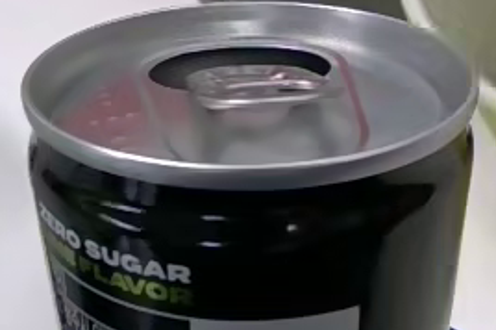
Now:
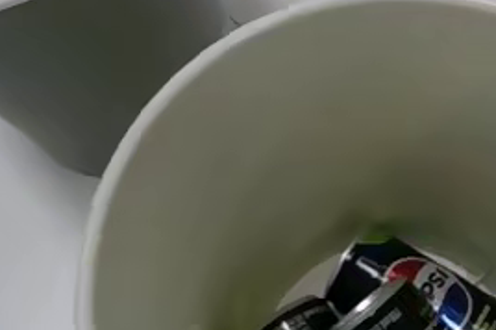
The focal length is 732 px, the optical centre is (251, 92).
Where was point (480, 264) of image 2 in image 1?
out of view
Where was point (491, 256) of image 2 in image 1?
out of view
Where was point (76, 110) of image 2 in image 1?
out of view
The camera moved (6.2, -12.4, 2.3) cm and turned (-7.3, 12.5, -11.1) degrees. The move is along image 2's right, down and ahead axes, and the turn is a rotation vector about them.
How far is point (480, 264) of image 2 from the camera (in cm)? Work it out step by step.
Match in image 1: out of view, so can't triangulate
Depth by eye: about 40.4 cm
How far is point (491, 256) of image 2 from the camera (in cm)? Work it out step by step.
Match in image 1: out of view, so can't triangulate
Depth by eye: about 39.6 cm
